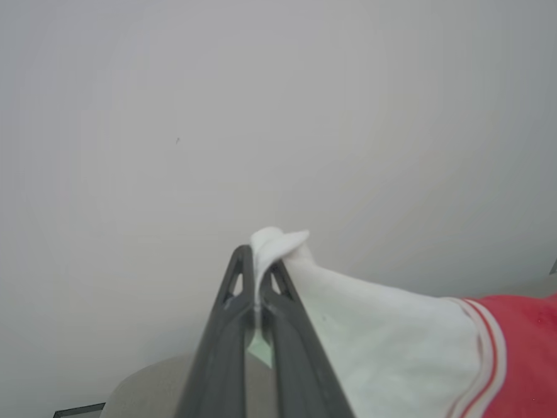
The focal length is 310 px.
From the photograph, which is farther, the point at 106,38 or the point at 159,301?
the point at 159,301

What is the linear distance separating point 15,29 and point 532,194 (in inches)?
33.74

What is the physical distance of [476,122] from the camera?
50.6cm

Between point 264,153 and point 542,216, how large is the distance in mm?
574

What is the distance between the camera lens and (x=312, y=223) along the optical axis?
0.550 meters

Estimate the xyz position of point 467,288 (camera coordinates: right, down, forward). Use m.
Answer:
(0.413, 0.175, 0.701)

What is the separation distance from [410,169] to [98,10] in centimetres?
50.3

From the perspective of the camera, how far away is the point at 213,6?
378 millimetres

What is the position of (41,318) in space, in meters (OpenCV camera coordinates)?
(-0.456, 0.213, 0.557)

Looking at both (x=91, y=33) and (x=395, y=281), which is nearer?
(x=91, y=33)

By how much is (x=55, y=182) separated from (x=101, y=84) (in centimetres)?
16.6

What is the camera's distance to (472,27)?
1.441 feet

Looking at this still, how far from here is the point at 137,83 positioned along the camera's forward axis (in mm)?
397

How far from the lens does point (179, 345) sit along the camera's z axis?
25.37 inches

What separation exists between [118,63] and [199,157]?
0.160 meters

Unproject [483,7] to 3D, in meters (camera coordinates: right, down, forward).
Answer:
(0.283, -0.277, 0.431)

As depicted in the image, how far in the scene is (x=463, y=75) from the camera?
0.468 metres

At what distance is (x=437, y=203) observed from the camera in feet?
1.881

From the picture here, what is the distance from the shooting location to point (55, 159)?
1.379 feet

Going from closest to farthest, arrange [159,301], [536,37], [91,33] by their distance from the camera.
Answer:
1. [91,33]
2. [536,37]
3. [159,301]

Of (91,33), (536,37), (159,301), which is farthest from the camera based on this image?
(159,301)

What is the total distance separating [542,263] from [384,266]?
1.245 ft

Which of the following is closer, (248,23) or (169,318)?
(248,23)
